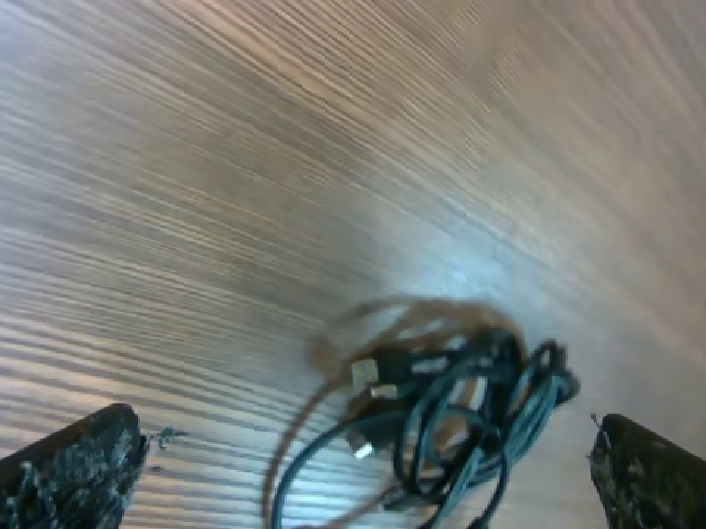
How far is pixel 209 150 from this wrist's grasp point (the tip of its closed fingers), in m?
0.132

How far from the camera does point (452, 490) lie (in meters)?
0.282

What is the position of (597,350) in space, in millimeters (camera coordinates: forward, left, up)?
(345, -182, -64)

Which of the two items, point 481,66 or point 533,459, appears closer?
point 481,66

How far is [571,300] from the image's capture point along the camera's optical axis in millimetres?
313

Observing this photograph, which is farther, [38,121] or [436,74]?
[436,74]

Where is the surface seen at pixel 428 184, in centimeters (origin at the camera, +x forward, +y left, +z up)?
(23.5, -3.8, 4.0)

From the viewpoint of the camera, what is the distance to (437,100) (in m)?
0.223

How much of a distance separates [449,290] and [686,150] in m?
0.214

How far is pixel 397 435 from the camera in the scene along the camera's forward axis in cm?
24.7

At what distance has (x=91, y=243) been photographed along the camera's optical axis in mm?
176

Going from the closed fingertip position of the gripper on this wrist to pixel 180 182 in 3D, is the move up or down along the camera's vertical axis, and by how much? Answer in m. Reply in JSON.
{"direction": "up", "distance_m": 0.065}

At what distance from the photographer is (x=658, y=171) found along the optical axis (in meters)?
0.316

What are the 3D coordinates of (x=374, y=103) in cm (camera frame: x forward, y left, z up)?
(20.9, -1.0, 7.1)

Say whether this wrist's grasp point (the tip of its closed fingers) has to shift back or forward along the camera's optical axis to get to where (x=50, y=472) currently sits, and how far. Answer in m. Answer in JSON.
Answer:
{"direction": "back", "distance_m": 0.024}

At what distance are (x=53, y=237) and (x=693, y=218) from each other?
0.411 m

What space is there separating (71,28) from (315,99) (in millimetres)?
86

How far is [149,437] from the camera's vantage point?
20.8 cm

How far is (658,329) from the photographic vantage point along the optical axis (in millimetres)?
377

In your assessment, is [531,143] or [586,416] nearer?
[531,143]

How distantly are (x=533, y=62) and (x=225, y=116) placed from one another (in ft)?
0.525

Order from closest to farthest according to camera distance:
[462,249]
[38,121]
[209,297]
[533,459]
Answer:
[38,121]
[209,297]
[462,249]
[533,459]

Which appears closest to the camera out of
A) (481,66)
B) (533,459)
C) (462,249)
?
(481,66)

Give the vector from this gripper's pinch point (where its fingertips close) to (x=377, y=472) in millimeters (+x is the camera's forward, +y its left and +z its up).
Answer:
(183, -11, -88)

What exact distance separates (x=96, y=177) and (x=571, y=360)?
1.026ft

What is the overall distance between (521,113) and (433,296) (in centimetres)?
10.7

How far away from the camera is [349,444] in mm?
254
